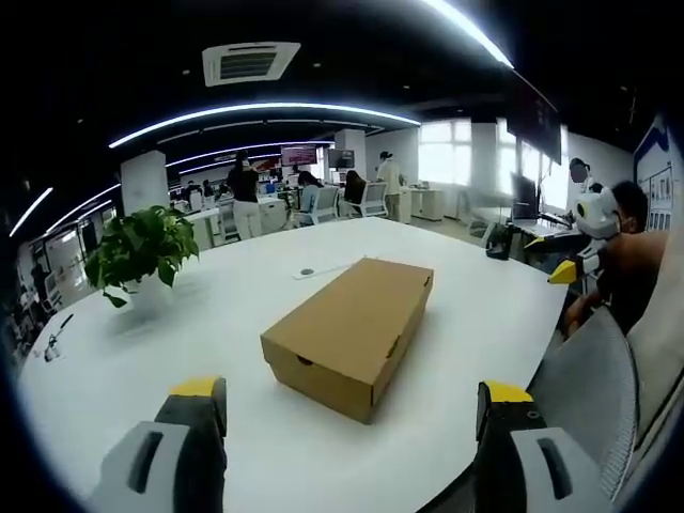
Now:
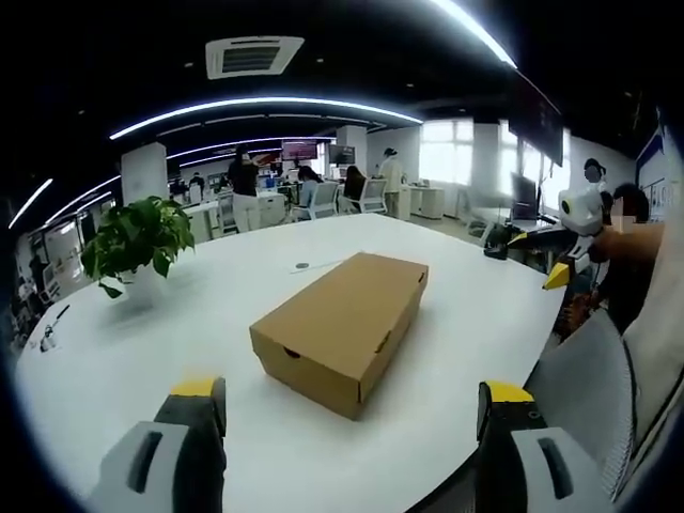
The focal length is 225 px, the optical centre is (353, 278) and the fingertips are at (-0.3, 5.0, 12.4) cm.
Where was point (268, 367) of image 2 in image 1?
[280, 374]
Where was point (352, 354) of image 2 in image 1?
[363, 360]
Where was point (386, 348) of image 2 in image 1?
[396, 353]
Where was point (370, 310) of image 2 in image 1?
[378, 316]
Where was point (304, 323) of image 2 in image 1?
[314, 330]
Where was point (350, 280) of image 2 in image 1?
[357, 286]
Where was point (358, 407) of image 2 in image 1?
[370, 411]
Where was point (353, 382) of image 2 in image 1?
[366, 386]
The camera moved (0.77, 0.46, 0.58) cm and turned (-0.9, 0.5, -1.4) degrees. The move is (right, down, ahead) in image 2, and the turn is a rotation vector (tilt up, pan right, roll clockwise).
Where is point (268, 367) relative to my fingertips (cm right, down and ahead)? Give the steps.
In image 1: (280, 374)
Lens distortion: too large to triangulate
Depth by eye ≈ 27.4 cm
Right of the camera ≈ -11.4 cm
Down from the camera ≈ 12.1 cm
Offset = (right, down, depth) - fingertips = (-11.4, 12.1, 27.4) - (-0.3, 5.0, 12.4) = (-11.1, 7.1, 15.0) cm
Is that point where the fingertips would close? no
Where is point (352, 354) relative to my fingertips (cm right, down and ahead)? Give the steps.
In image 1: (363, 360)
Lens distortion: small
With the camera's turn undone = (363, 360) rotated by (0.9, -0.5, 1.4) degrees = (359, 356)
Parallax in x = 359 - 352 = 7 px, too small to triangulate
Depth by eye ≈ 21.9 cm
Right of the camera ≈ -0.1 cm
Down from the camera ≈ 7.8 cm
Offset = (right, down, depth) - fingertips = (-0.1, 7.8, 21.9) - (-0.3, 5.0, 12.4) = (0.2, 2.8, 9.5) cm
Is that point where the fingertips would close? no
